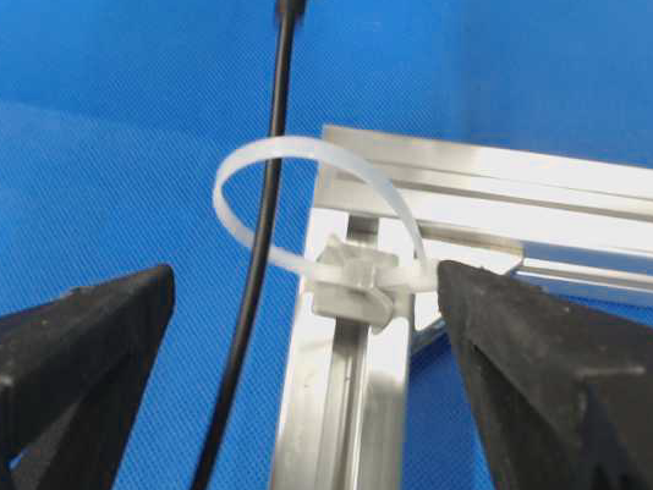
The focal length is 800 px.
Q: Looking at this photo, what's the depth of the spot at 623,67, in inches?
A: 10.4 inches
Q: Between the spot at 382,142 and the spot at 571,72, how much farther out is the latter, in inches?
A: 2.1 inches
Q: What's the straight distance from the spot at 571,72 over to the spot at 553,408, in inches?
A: 7.2 inches
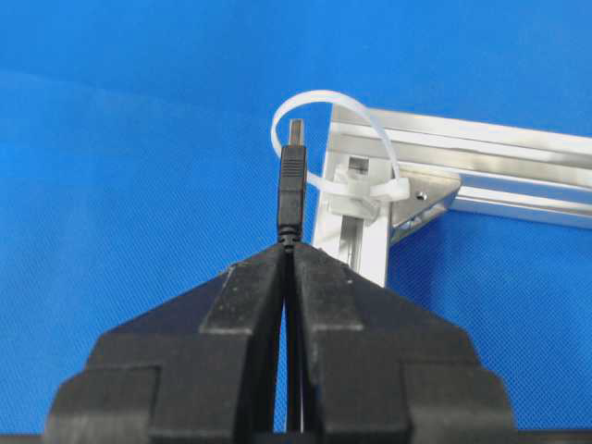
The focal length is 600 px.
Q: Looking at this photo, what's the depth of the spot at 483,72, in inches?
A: 11.8 inches
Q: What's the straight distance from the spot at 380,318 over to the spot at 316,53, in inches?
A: 9.0 inches
